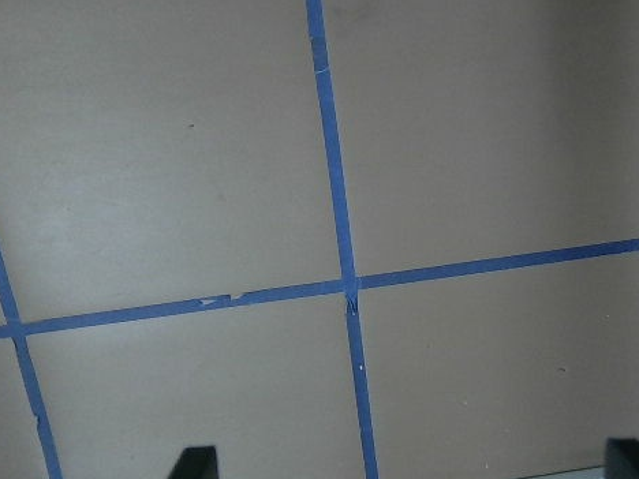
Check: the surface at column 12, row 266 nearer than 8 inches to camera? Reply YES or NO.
NO
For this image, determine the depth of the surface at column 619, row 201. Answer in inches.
That's 17.6 inches.
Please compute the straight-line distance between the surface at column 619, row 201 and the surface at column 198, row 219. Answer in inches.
They're about 12.0 inches apart.
